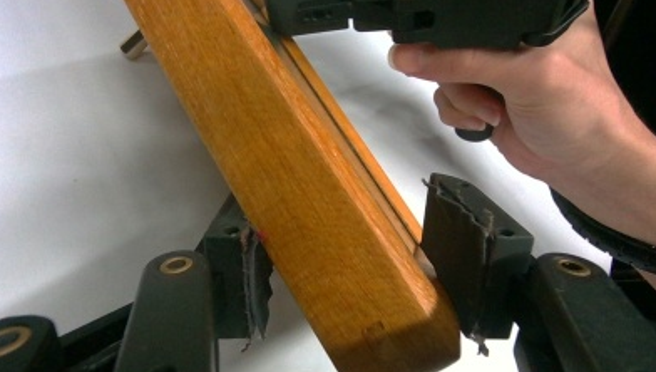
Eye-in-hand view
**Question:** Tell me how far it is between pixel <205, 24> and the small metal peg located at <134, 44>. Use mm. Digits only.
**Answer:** 96

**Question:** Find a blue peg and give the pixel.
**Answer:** No blue peg visible

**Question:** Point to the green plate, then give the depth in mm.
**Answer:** No green plate in this image

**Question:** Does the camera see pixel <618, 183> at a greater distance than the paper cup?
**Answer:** Not in this picture

